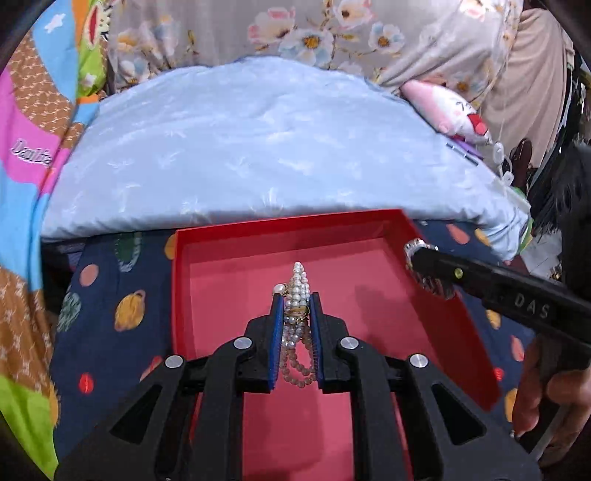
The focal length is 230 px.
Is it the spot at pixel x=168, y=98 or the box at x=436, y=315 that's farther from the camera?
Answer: the spot at pixel x=168, y=98
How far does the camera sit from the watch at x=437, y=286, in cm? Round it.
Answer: 15 cm
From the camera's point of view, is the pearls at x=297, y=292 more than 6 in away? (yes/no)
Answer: no
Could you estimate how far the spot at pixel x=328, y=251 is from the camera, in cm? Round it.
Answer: 25 cm
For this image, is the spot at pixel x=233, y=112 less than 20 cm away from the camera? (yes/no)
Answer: no
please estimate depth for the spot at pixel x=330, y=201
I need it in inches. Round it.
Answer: 10 in
